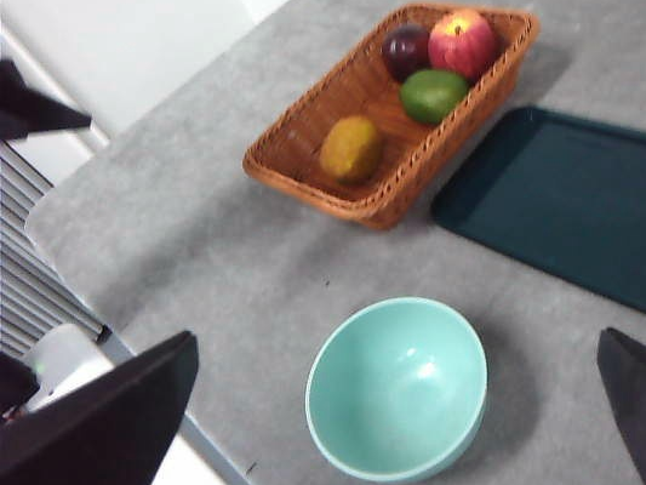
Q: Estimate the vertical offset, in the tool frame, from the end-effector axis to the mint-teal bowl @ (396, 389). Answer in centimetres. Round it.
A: 19 down
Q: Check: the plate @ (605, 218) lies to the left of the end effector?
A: no
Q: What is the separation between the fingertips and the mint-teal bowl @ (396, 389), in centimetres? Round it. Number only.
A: 29
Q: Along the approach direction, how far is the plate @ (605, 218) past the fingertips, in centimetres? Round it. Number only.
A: 30
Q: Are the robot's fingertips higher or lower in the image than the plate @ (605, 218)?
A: lower
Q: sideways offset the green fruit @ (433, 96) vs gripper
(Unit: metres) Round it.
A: 0.03 to the right
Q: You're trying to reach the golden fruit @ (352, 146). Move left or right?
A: left
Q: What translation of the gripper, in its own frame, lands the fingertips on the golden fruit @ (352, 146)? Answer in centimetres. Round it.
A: 4 to the left, 5 down, 40 forward
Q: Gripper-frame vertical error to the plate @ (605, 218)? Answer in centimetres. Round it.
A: 9 down
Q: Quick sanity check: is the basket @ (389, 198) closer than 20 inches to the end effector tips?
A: yes
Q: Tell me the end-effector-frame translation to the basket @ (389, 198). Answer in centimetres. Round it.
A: 1 to the left, 8 down, 32 forward
